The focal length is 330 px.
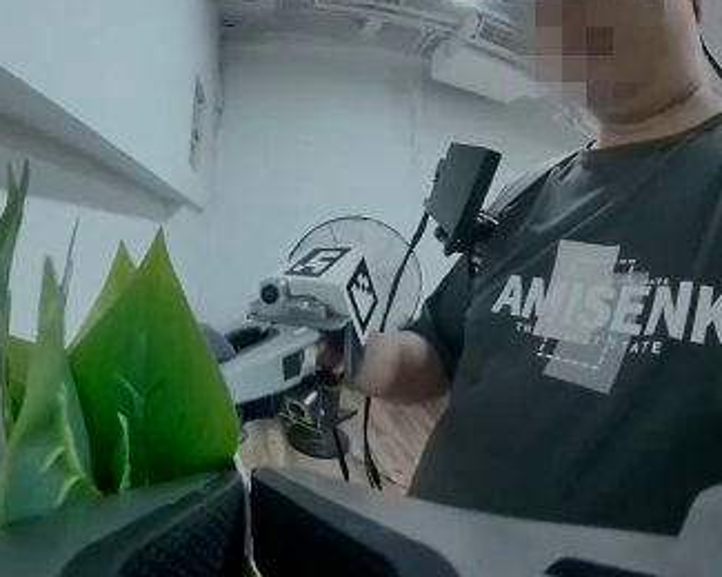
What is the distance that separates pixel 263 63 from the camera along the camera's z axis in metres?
2.655

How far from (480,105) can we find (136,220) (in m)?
3.319

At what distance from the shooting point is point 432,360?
1.583ft

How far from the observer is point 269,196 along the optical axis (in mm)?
2733

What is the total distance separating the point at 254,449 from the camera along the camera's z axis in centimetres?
187.8

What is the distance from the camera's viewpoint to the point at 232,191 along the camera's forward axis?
2.650 meters

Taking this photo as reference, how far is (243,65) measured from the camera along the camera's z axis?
8.546 ft

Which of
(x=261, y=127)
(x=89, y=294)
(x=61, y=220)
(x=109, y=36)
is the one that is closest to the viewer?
(x=109, y=36)

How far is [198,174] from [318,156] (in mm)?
1093

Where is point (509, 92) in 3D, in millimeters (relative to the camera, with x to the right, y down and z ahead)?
(1514, -1844, 3111)

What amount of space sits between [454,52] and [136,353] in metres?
3.309

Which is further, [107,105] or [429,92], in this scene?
[429,92]

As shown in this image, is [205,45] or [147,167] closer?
[147,167]

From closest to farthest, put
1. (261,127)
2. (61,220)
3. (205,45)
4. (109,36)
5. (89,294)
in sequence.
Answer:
(109,36), (61,220), (89,294), (205,45), (261,127)

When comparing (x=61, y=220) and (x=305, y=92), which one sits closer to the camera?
(x=61, y=220)

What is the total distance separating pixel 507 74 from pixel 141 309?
3.609 metres

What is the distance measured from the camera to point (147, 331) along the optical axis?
0.092 meters

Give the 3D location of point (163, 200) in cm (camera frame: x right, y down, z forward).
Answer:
(-111.6, -54.4, 169.9)

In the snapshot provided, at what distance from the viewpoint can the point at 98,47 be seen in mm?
526

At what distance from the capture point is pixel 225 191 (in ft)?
8.642

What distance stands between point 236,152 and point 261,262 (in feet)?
3.266

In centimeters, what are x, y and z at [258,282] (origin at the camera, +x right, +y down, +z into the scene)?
(-84.3, -5.3, 273.4)

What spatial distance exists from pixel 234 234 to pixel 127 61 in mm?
2019
